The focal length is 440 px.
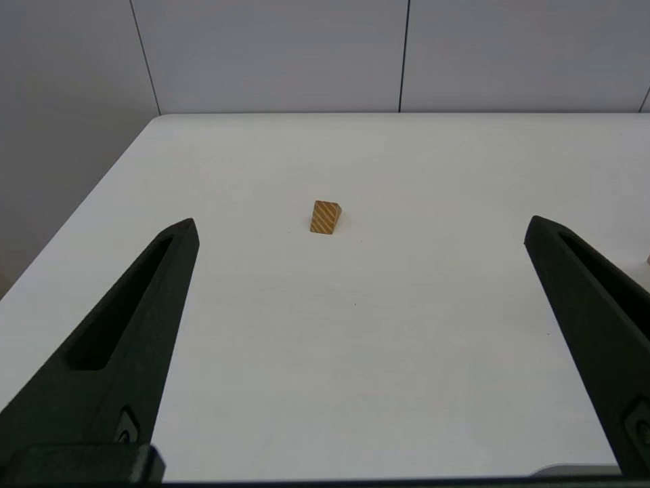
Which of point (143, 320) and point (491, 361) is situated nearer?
point (143, 320)

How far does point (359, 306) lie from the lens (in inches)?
15.07

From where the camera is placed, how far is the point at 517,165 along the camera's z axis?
0.57 m

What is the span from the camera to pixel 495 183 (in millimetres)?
541

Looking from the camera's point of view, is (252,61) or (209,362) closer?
(209,362)

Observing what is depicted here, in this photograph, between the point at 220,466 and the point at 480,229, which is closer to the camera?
the point at 220,466

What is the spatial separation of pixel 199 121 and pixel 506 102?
0.50m

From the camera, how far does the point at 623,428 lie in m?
0.08

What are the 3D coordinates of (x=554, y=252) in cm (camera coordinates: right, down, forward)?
(5.8, 0.2, 10.9)

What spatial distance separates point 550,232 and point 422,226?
0.36 m

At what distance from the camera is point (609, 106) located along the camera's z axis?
0.71m

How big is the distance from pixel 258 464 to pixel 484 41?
2.122 feet

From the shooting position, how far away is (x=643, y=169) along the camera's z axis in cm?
56.3

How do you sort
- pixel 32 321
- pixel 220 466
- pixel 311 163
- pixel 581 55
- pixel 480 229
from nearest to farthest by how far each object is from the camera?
pixel 220 466 < pixel 32 321 < pixel 480 229 < pixel 311 163 < pixel 581 55

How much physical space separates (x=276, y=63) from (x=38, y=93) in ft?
1.29

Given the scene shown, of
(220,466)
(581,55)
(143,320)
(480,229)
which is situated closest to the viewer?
(143,320)

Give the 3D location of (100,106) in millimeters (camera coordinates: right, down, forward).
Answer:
(-370, -226, 727)

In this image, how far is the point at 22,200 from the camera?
2.797 feet

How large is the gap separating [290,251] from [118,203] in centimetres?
22.8

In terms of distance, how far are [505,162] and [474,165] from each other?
44mm

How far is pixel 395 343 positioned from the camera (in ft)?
1.15

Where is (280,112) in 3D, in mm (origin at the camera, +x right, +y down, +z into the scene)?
(-73, -216, 724)

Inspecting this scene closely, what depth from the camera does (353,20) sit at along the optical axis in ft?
2.09
